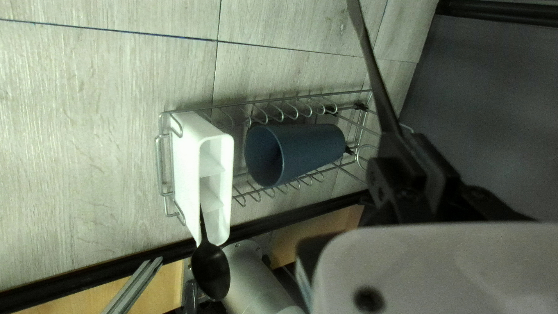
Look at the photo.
How wide is the dark blue cup from the gripper's point of view (mm)? Number only.
Answer: 76
How long do you think the dark blue cup is (mm)? Number only.
Answer: 156
Which is nearer to the camera, would you say: the dark blue cup or the black spoon?
Answer: black spoon
